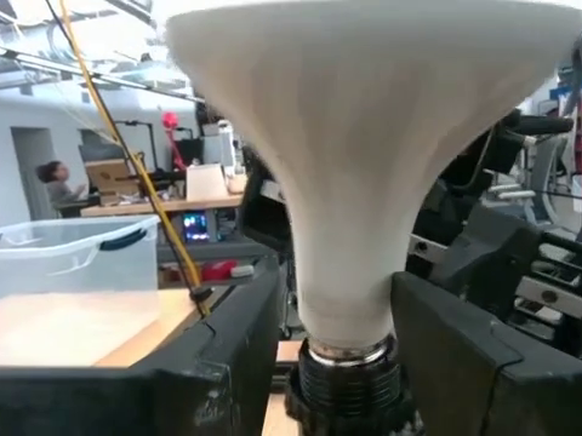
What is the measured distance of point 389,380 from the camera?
11.3cm

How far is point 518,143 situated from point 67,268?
76.7 centimetres

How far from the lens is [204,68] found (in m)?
0.082

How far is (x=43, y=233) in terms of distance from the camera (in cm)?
105.0

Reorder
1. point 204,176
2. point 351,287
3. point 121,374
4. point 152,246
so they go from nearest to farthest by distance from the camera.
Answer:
point 121,374 < point 351,287 < point 152,246 < point 204,176

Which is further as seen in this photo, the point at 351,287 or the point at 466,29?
the point at 351,287

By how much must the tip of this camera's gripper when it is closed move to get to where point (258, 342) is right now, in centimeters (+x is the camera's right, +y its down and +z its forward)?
(-2.0, 0.4, -3.2)

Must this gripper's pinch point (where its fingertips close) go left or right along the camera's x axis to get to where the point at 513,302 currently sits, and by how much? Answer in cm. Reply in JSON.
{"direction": "right", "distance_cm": 10.1}

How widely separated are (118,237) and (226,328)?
2.664 feet

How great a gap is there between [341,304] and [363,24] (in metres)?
0.068

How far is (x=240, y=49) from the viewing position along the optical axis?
7.7cm

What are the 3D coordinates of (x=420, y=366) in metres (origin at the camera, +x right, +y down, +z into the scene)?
(0.029, 0.033, 0.086)

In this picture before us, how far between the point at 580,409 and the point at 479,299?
0.158 metres

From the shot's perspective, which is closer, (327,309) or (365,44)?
(365,44)

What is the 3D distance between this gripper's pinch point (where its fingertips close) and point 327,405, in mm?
34

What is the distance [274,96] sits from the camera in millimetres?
81

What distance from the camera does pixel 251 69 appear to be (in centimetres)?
7.9

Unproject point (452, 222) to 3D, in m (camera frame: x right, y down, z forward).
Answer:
(0.099, 0.003, 0.235)

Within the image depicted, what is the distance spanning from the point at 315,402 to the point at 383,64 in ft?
0.305

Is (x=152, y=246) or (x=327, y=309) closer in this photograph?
(x=327, y=309)

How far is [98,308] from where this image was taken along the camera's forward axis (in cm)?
81.4

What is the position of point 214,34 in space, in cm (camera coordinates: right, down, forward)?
(-1.5, -3.6, 7.7)

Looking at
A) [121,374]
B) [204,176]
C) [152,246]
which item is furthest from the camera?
[204,176]

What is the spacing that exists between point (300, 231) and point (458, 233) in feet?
0.522

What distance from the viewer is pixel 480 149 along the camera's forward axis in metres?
0.220

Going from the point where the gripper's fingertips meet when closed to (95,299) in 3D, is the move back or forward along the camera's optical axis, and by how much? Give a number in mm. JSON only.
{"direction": "forward", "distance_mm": 695}

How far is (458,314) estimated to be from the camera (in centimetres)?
7.7
